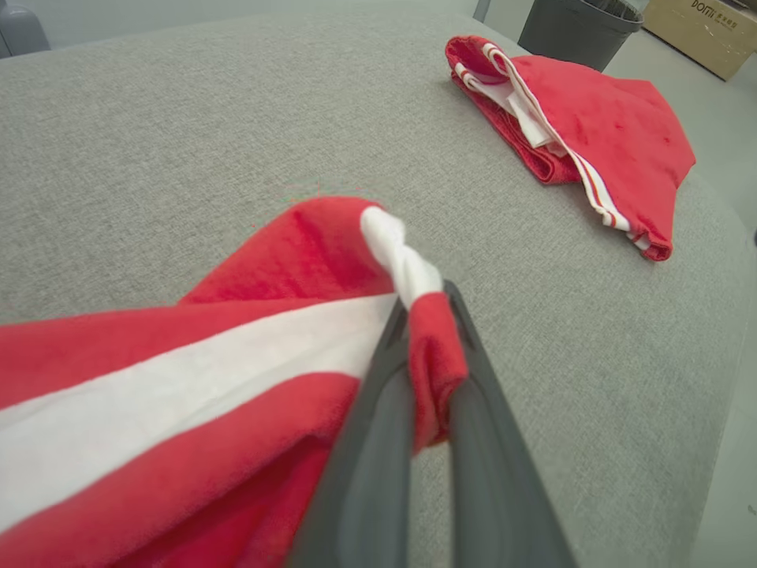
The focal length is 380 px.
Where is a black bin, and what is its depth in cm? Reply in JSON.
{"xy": [578, 30], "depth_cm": 99.8}
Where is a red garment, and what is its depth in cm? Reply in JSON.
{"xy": [620, 152], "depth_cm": 30.3}
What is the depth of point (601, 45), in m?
1.027
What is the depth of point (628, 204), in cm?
27.0
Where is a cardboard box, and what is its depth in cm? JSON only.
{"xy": [714, 30], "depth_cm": 202.4}
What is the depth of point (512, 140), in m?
0.290
